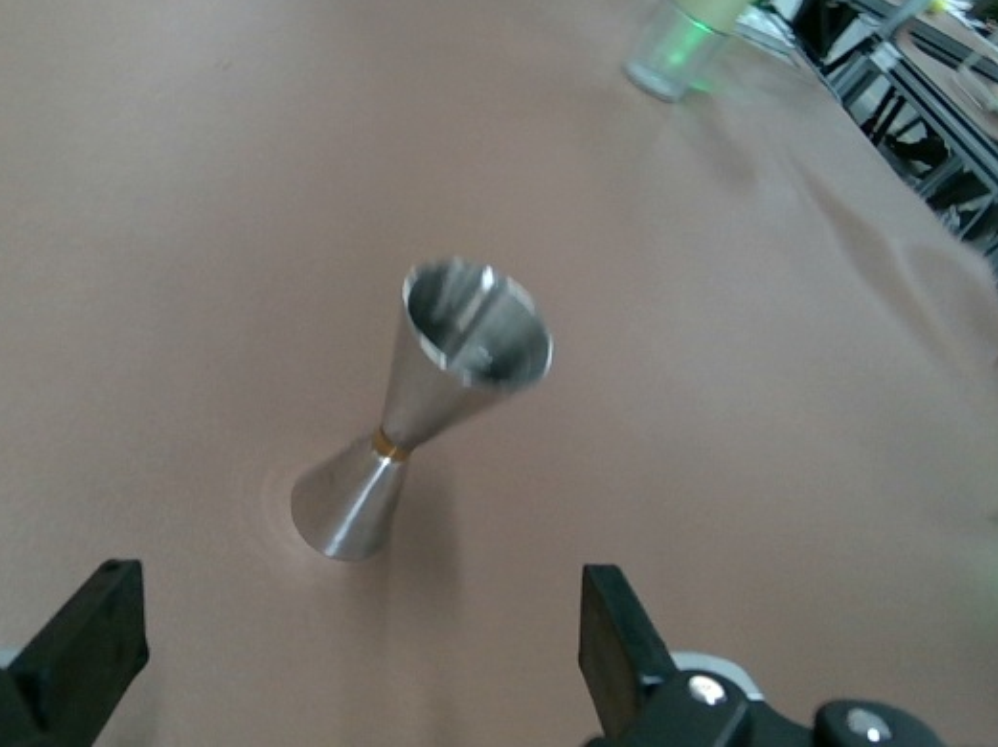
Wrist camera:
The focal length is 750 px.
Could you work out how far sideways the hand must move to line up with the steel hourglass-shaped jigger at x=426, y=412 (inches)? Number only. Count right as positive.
+0.6
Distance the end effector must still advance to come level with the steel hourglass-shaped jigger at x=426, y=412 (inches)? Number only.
2.5
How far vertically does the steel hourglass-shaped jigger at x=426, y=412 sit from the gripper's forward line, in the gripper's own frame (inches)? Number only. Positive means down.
-0.8
